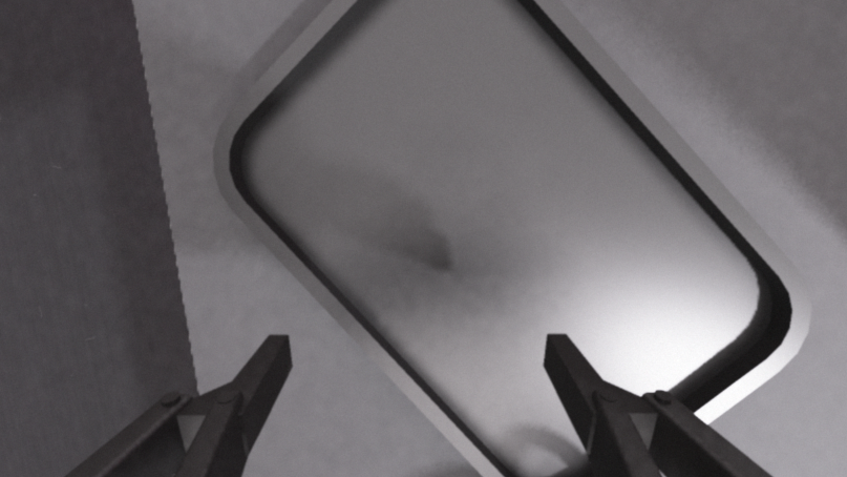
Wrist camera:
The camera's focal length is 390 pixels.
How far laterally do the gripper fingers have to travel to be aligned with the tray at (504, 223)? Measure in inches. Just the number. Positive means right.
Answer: 1.6
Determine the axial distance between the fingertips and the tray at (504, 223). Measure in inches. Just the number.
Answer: 2.3
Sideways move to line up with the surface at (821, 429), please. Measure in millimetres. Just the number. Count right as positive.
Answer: 197
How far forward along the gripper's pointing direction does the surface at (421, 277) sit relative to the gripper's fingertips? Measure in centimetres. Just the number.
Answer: 5.6
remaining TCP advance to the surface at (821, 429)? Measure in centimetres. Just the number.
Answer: 2.7
